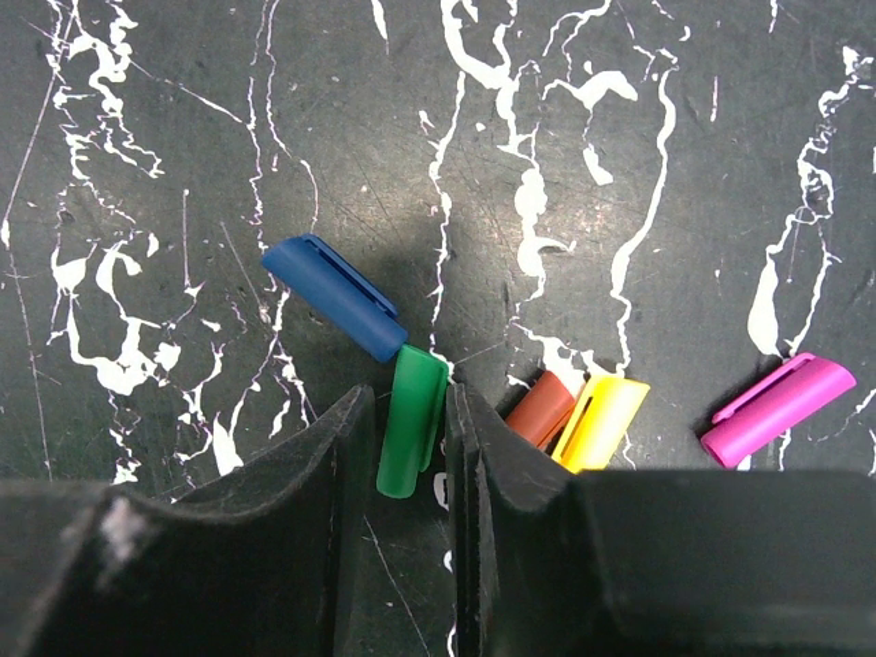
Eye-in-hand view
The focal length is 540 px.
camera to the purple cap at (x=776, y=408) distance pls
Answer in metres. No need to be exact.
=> 0.15m.
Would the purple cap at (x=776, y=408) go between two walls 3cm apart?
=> Yes.
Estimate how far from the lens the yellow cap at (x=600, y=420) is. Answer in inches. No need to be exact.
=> 6in.
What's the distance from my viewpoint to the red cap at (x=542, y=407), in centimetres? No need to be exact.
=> 14cm.
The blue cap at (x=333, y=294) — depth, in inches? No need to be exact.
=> 5in.
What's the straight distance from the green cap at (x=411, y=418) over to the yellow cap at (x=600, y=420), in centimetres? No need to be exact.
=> 5cm.
